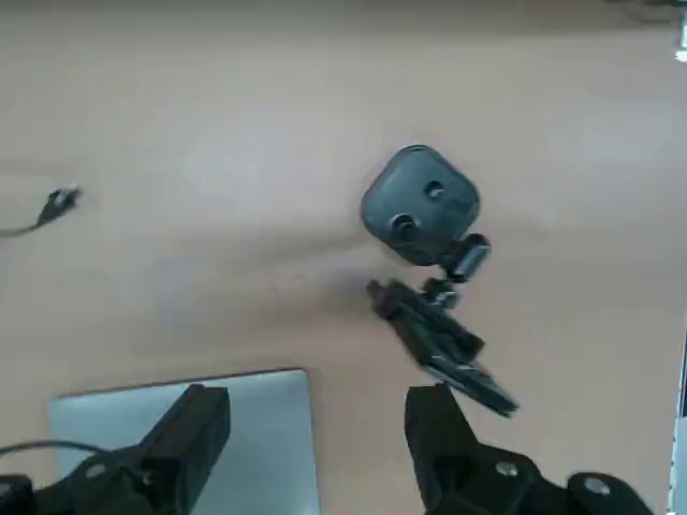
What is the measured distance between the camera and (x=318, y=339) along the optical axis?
52.3cm

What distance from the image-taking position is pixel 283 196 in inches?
19.34

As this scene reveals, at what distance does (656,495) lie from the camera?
2.057 feet

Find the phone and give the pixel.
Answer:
[479,384]

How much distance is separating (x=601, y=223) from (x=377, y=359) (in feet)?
1.147

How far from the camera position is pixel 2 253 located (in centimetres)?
46.0

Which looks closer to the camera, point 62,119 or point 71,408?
point 62,119

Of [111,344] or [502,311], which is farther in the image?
[502,311]

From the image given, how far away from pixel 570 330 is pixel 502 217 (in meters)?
0.191

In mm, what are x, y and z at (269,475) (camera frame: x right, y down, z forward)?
(-99, 276, 531)

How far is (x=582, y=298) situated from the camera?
563mm

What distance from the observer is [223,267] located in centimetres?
49.4

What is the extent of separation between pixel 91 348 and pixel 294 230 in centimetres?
27.7

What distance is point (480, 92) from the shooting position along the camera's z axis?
1.651 ft

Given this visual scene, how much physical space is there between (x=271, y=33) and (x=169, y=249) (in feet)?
0.891

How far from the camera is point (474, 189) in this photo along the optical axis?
19.67 inches

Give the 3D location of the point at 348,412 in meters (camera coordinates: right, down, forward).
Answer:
(0.002, 0.197, 0.543)

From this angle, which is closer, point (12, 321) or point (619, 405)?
point (12, 321)
